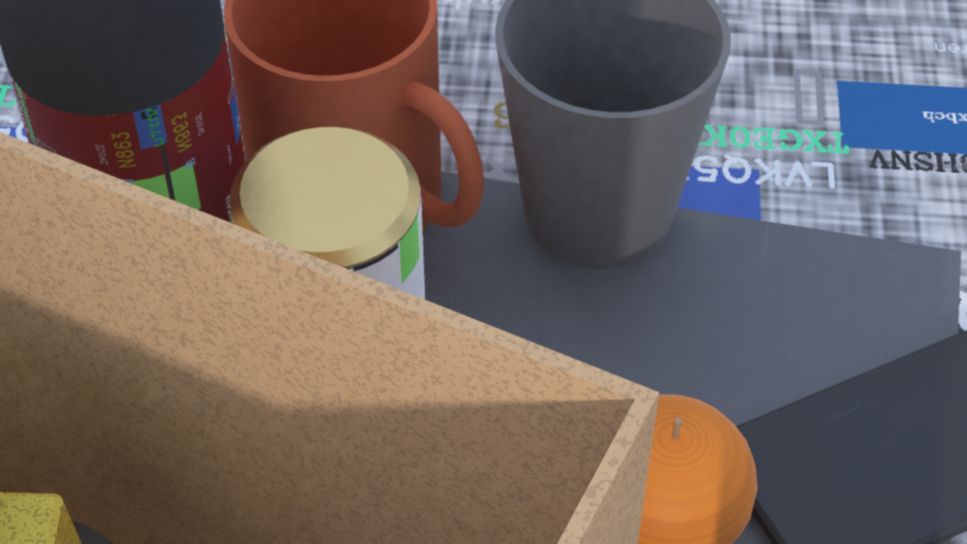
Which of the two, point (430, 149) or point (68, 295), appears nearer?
point (68, 295)

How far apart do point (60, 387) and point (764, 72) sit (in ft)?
1.26

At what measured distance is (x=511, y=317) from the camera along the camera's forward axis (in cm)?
70.6

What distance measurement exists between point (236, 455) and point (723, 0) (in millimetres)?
402

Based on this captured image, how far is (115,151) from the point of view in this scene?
22.99 inches

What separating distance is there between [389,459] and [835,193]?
330 millimetres

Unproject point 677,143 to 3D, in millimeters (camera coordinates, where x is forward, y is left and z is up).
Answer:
(660, -75, 50)

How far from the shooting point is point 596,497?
15.52 inches

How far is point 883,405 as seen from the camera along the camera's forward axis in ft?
2.19

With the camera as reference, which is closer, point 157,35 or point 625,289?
point 157,35

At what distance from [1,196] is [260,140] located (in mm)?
210

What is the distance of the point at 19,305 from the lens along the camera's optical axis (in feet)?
1.73

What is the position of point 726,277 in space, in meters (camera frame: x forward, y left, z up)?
(0.720, -0.102, -0.002)

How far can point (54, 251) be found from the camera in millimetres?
493

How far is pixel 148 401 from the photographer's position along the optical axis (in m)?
0.54

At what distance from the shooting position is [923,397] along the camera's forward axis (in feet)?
2.20

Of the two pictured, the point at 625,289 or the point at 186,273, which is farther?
the point at 625,289
